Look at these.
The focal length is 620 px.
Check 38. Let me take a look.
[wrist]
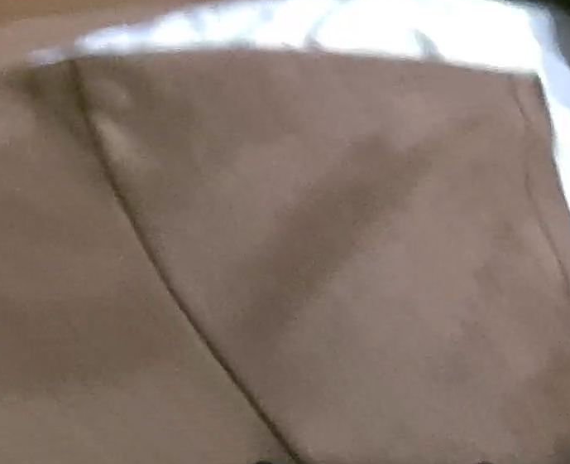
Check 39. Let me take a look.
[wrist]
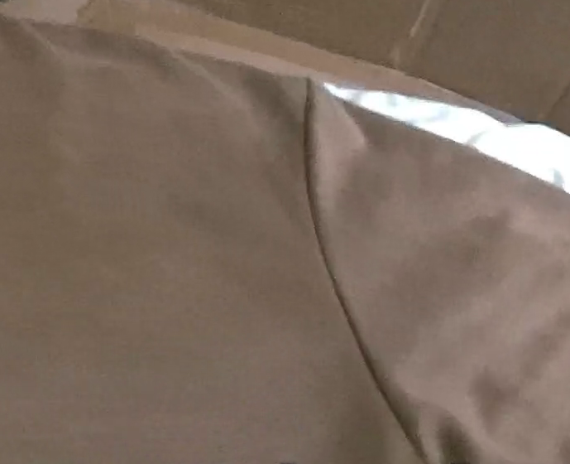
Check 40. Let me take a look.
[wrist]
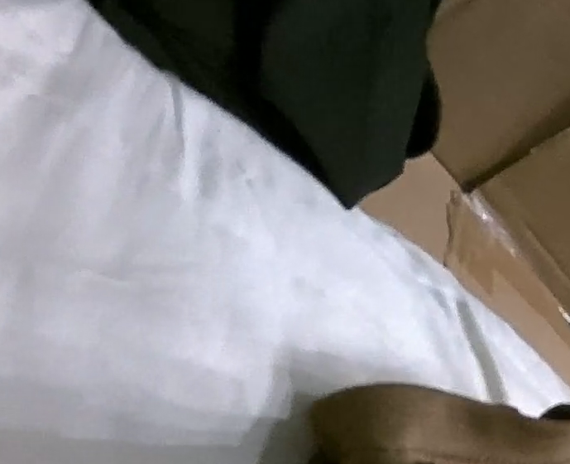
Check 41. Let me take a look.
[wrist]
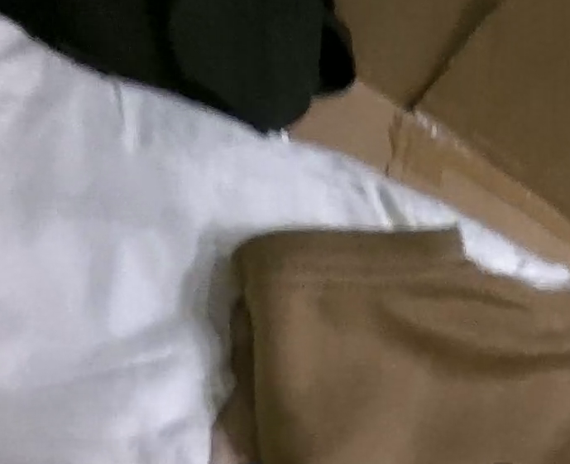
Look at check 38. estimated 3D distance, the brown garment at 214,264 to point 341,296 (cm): 4
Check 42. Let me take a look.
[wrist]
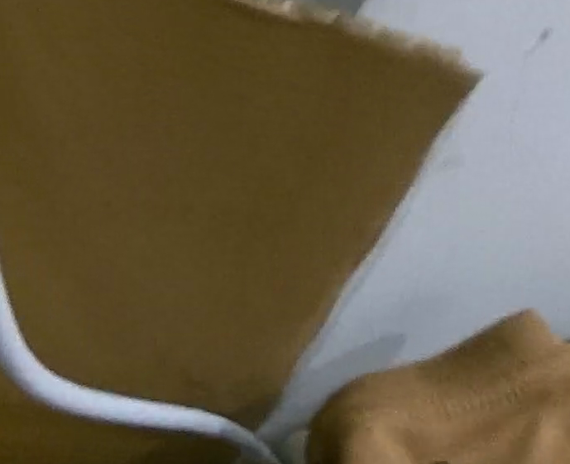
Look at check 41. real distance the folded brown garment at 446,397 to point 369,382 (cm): 4
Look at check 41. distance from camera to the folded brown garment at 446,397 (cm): 24
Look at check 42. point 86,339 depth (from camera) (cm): 15
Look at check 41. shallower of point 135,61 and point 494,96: point 135,61
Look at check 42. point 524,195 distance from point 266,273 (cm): 9
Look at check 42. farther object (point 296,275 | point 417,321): point 417,321
